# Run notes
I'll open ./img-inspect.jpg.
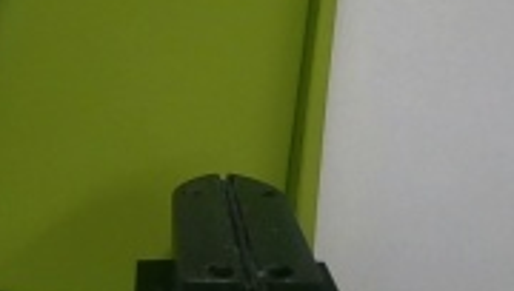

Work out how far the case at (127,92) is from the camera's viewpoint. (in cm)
about 12.6 centimetres
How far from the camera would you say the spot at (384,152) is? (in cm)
about 13.6 centimetres
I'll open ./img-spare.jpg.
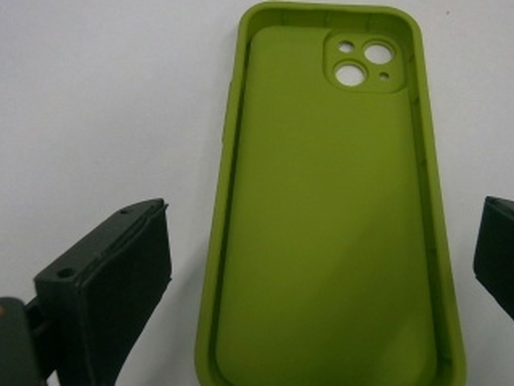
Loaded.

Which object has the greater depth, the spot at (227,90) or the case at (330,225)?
the spot at (227,90)
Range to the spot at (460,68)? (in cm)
about 14.5 centimetres
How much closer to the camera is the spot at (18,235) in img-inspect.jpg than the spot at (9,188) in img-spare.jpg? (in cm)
2.8 centimetres
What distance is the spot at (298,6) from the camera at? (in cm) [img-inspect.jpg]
about 14.7 centimetres
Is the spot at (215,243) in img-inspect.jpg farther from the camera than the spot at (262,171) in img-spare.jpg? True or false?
false
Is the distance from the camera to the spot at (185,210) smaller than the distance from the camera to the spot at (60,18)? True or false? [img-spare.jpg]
true
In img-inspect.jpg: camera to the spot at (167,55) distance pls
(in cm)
about 13.2 centimetres
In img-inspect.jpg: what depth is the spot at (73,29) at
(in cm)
about 12.9 centimetres
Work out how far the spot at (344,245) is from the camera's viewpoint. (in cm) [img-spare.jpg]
about 11.8 centimetres
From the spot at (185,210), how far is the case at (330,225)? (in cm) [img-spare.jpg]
about 5.2 centimetres
